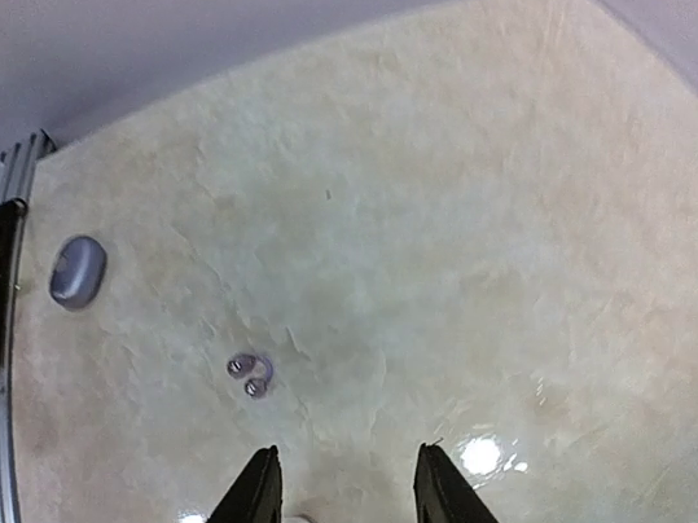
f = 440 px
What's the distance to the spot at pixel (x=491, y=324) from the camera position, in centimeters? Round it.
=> 27 cm from the camera.
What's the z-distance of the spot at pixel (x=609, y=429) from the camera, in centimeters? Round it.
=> 22 cm, roughly.
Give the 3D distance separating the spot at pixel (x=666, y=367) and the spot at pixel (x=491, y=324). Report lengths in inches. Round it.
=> It's about 5 in.
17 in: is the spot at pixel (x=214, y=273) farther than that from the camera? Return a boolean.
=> false
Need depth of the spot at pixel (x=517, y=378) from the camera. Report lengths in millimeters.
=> Looks like 250 mm.
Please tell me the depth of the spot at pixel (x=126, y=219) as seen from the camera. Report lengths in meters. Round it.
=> Maybe 0.36 m.
